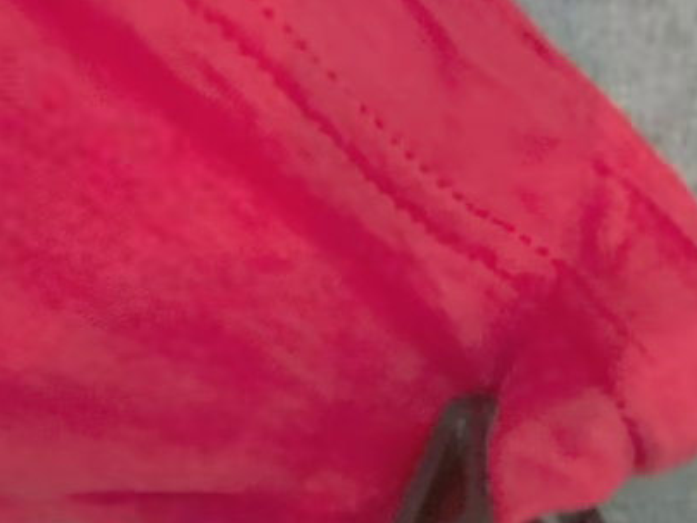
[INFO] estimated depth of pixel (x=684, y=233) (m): 0.092
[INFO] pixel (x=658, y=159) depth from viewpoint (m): 0.093
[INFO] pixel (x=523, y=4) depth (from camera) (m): 0.093
